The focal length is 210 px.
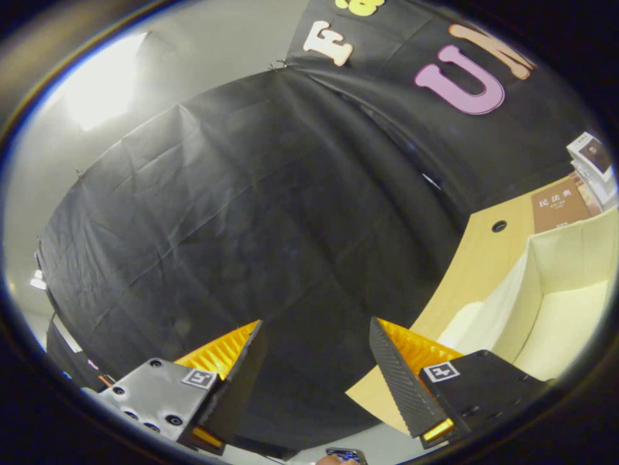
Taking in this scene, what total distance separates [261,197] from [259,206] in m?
0.04

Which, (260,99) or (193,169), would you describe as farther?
(260,99)

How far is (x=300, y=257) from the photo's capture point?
60.8 cm

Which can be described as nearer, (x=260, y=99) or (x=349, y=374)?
(x=349, y=374)

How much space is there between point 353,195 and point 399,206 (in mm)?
194

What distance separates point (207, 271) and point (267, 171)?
15.72 inches

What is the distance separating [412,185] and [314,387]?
0.89m

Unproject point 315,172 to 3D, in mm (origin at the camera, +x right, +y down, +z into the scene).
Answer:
(19, -235, 693)

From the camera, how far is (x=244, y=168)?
25.09 inches

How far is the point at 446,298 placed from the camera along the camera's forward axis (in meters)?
0.46

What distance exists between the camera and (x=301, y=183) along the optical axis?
0.67m

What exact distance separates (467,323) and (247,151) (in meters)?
0.83

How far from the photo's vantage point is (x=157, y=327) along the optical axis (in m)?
0.45

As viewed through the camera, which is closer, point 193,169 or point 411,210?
point 193,169

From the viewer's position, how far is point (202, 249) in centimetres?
55.0

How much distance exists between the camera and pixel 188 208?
568mm

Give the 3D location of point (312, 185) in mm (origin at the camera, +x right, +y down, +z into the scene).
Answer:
(9, -175, 677)

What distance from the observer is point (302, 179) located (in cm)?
67.6

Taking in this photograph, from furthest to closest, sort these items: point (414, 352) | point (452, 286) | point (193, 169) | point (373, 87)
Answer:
point (373, 87), point (193, 169), point (452, 286), point (414, 352)

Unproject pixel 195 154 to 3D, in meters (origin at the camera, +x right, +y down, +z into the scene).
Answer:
(-0.390, -0.307, 0.605)

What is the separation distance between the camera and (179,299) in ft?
1.62

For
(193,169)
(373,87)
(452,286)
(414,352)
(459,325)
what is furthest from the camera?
(373,87)

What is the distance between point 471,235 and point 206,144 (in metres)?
1.00
